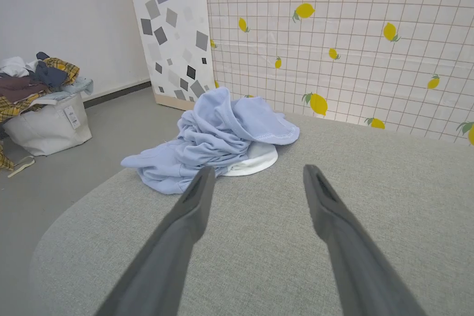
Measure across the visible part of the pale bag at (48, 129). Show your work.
Real size ~ 20.8 cm
Edge pixels: (41, 109), (56, 151)
Size in pixels = sqrt((56 - 41)**2 + (151 - 109)**2) = 45 px
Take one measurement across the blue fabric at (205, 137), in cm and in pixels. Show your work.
Real size ~ 21.1 cm
Edge pixels: (137, 168), (270, 108)
Size in pixels = sqrt((270 - 137)**2 + (168 - 108)**2) = 146 px
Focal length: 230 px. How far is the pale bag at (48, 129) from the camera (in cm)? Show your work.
Depth = focal length * real size / size in pixels = 230 * 20.8 / 45 = 106.3 cm
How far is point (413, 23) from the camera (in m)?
0.671
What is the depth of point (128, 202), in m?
0.301
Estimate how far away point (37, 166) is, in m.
0.976
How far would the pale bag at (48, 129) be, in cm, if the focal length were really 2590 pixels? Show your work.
Depth = focal length * real size / size in pixels = 2590 * 20.8 / 45 = 1197.2 cm
